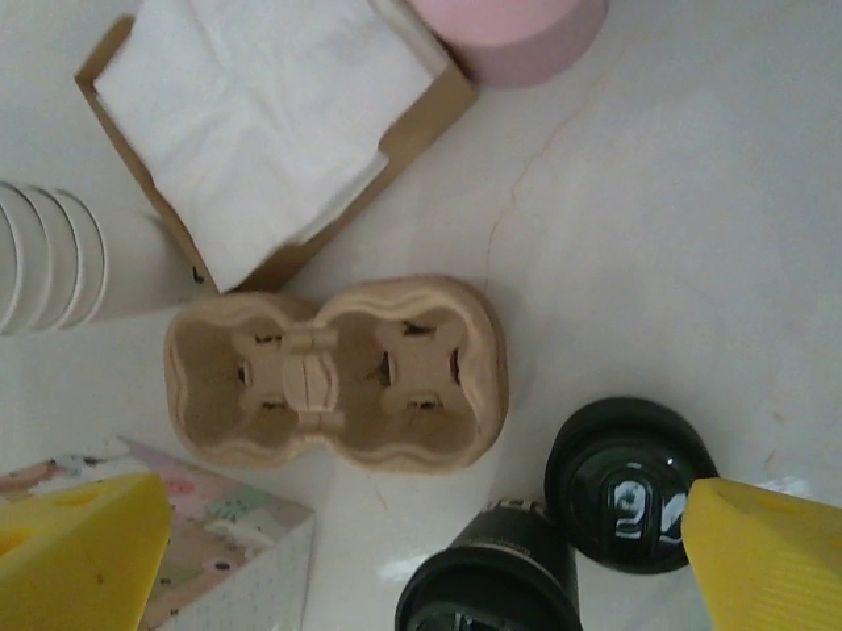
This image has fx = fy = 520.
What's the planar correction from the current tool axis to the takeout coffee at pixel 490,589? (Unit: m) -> 0.028 metres right, then 0.128 metres down
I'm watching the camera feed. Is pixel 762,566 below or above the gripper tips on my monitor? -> below
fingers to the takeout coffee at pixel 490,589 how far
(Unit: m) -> 0.150 metres
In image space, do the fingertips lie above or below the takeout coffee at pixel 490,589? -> above
